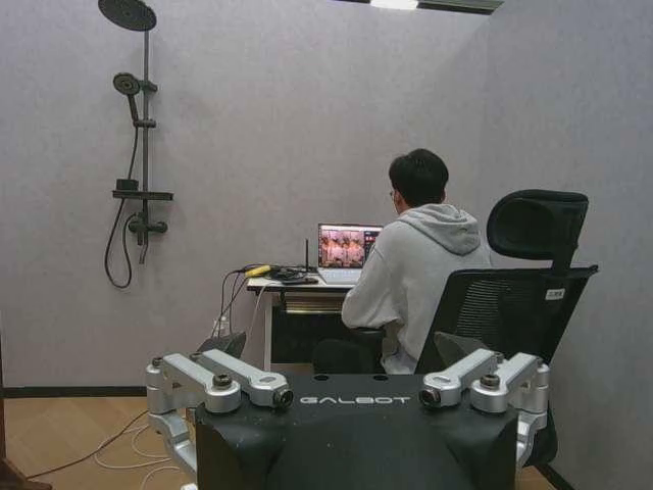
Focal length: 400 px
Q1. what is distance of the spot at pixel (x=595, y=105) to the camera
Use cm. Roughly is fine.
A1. 143

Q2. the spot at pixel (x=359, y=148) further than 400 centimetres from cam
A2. No

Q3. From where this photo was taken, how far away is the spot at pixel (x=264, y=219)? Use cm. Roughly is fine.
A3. 215

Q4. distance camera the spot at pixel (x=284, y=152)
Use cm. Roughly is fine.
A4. 212

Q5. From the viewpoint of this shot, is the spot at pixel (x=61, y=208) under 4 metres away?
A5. Yes

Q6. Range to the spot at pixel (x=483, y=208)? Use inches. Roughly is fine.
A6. 85

